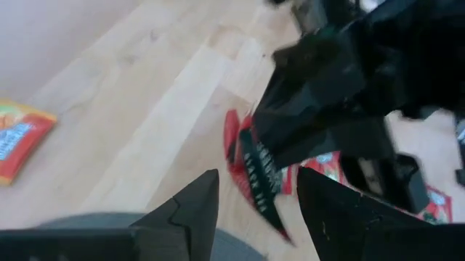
do i go right to grab the red tea packet @ (26, 123)? Write 1 for yes and 0 for no. Answer: 0
How far should the end effector advance along its axis to be level with the red tea packet @ (26, 123)? No need to be exact. Answer: Approximately 9 cm.
